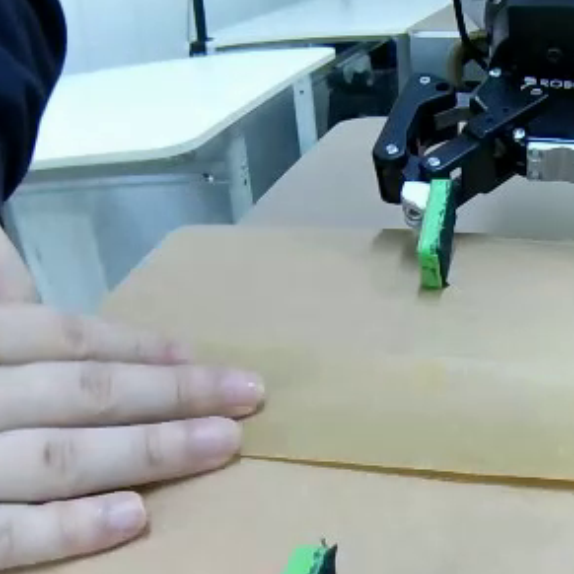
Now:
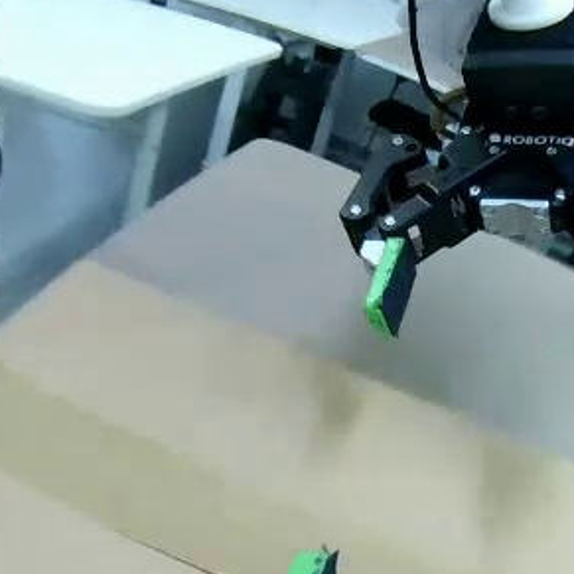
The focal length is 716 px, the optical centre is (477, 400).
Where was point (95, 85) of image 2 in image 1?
[160, 131]
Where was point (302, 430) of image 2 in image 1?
[472, 288]
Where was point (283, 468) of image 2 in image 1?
[461, 328]
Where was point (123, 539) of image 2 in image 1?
[275, 450]
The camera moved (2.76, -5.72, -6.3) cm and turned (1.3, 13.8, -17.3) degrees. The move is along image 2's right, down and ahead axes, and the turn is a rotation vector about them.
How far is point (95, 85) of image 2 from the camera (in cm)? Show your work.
Same point in image 1: (160, 131)
Lens distortion: too large to triangulate
Estimated depth ≈ 83.0 cm
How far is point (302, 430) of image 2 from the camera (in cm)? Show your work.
Same point in image 1: (472, 288)
Lens distortion: small
Corrected for the turn = (472, 288) rotated by (-1.3, -13.8, 17.3) degrees = (331, 279)
Parallax in y = 279 - 430 = -151 px
Pixels from centre = 279 - 400 = -121 px
Depth = (focal length · move down - pixels from centre · move ahead) / parallax = (716 · (-5.72) - (-121) · (-6.3)) / (-151) = (-4095.52 - 762.3) / (-151) = -4857.82 / (-151) = 32.2 cm
